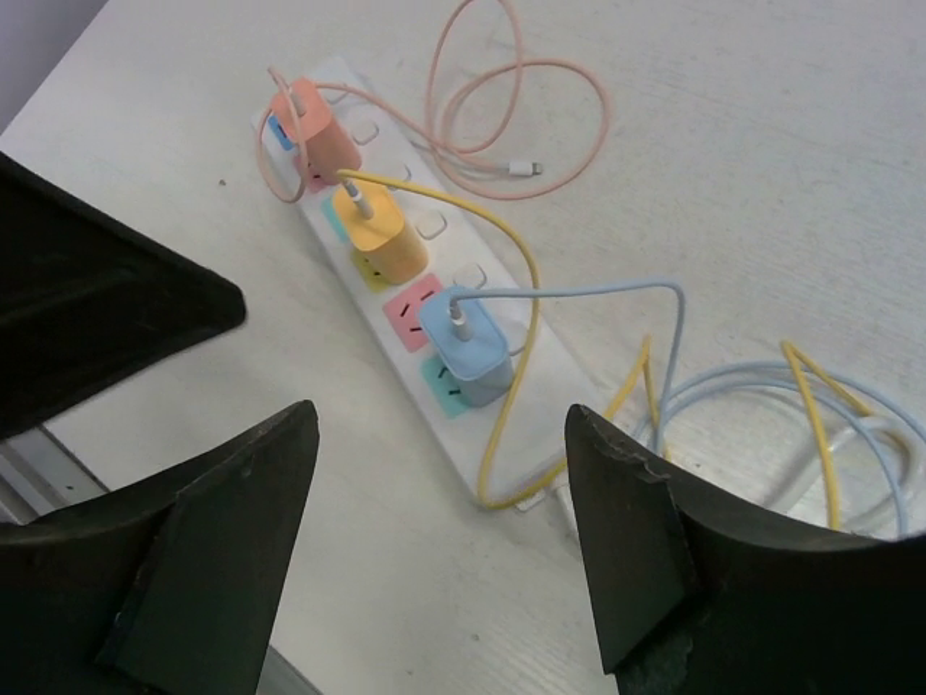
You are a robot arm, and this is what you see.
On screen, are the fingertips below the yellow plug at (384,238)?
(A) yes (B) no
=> (A) yes
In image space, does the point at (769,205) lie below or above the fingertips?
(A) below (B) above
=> (B) above
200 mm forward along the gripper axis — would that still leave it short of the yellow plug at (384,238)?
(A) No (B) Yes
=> (A) No
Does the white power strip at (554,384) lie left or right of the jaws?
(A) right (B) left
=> (A) right
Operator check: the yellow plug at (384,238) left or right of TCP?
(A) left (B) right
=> (A) left
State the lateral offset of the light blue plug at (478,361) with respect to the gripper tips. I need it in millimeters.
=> 12 mm to the right
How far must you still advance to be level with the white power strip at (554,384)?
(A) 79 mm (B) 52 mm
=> (A) 79 mm
